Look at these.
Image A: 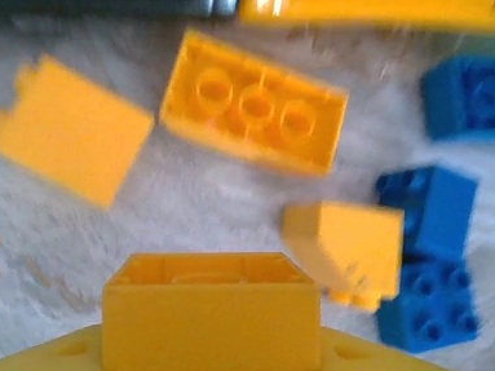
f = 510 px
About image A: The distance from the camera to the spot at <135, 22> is 19 cm.
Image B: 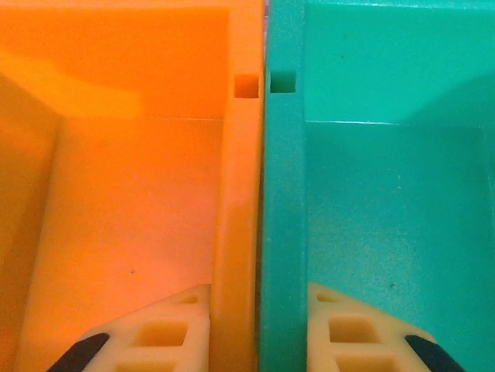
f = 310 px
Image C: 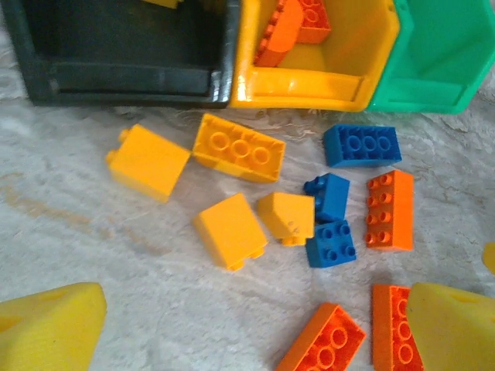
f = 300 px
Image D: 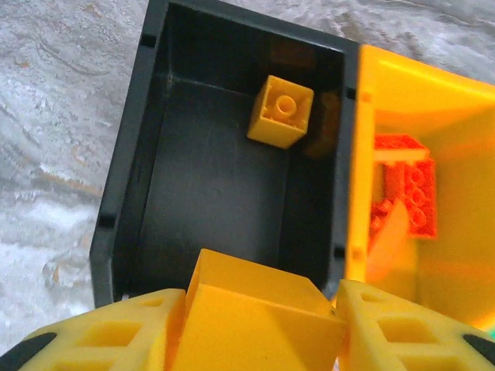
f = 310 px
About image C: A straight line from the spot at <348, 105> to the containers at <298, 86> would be 5 cm long.
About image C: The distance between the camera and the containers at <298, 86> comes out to 22 cm.
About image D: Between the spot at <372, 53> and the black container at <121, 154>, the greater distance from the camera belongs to the spot at <372, 53>.
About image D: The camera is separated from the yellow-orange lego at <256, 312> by 8 cm.
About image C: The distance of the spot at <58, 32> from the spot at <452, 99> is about 34 cm.
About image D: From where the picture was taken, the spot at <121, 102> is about 22 cm away.
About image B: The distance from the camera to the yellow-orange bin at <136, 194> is 15 cm.
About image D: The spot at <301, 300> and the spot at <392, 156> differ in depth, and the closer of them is the spot at <301, 300>.
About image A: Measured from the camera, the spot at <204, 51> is 17 cm away.
